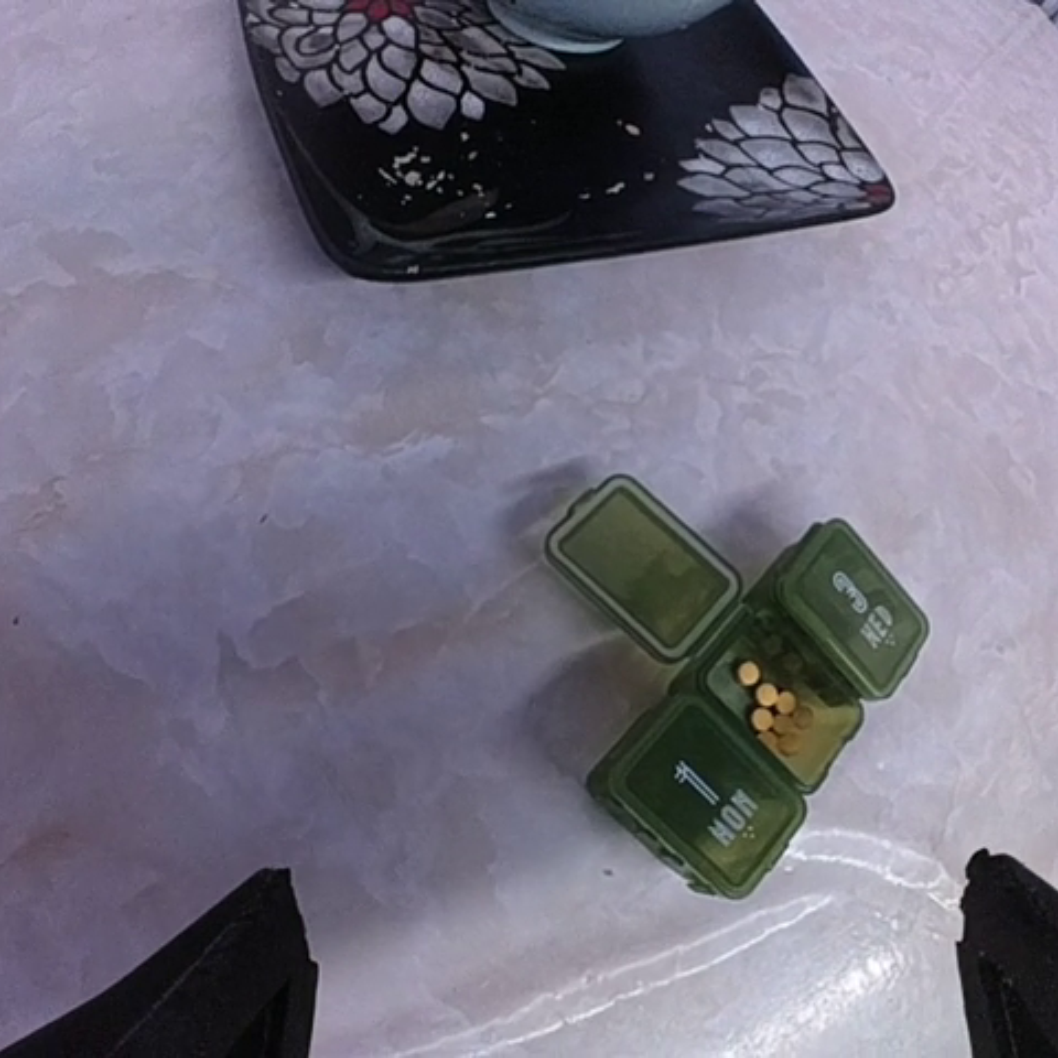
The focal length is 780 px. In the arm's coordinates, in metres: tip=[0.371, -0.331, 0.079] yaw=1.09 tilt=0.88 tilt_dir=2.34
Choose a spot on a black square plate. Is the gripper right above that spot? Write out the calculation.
Black square plate: at (452, 148)
Going straight down, the gripper lands at: (515, 877)
Error right in the image ~ -0.029 m
Error up in the image ~ 0.187 m
Image right, in the arm's axes = (cos(yaw), sin(yaw)) = (cos(1.09), sin(1.09)) = (0.462, 0.887)
Image up, in the arm's axes = (-sin(yaw), cos(yaw)) = (-0.887, 0.462)
Move = error right * image right + error up * image up = -0.029 * (0.462, 0.887) + 0.187 * (-0.887, 0.462) = (-0.179, 0.061) m
Goal = tip + move = (0.371, -0.331) + (-0.179, 0.061) = (0.192, -0.270) m
Distance to move = sqrt((-0.179)**2 + 0.061**2) = 0.189 m
Lined up (within 0.02 m)? 0.189 >= 0.02, so no
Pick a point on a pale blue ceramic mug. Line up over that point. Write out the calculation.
Pale blue ceramic mug: at (545, 31)
Going straight down, the gripper lands at: (515, 877)
Error right in the image ~ -0.008 m, ignoring height (the point only appears right of the landing spot because of the viewpoint)
Error up in the image ~ 0.242 m
Image right, in the arm's axes = (cos(yaw), sin(yaw)) = (cos(1.09), sin(1.09)) = (0.462, 0.887)
Image up, in the arm's axes = (-sin(yaw), cos(yaw)) = (-0.887, 0.462)
Move = error right * image right + error up * image up = -0.008 * (0.462, 0.887) + 0.242 * (-0.887, 0.462) = (-0.218, 0.105) m
Goal = tip + move = (0.371, -0.331) + (-0.218, 0.105) = (0.153, -0.226) m
Distance to move = sqrt((-0.218)**2 + 0.105**2) = 0.242 m
Lined up to begin with (within 0.02 m)? 0.242 >= 0.02, so no
